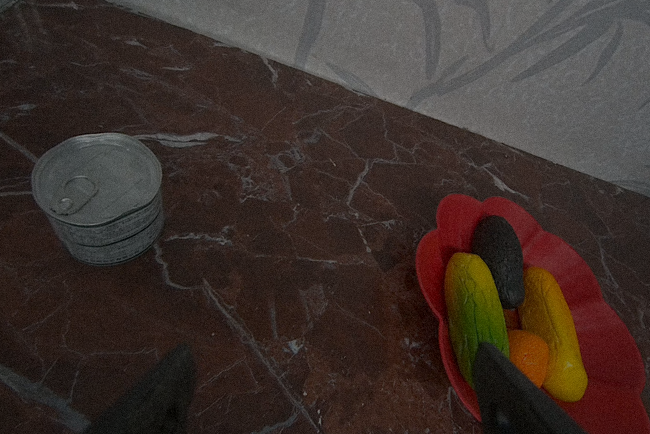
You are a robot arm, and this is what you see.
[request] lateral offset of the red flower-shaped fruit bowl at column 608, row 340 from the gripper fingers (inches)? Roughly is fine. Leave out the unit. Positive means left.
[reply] -12
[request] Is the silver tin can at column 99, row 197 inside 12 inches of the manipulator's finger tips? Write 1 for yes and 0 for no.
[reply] 1
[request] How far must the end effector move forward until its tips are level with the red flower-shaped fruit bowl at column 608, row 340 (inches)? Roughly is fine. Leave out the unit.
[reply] 7
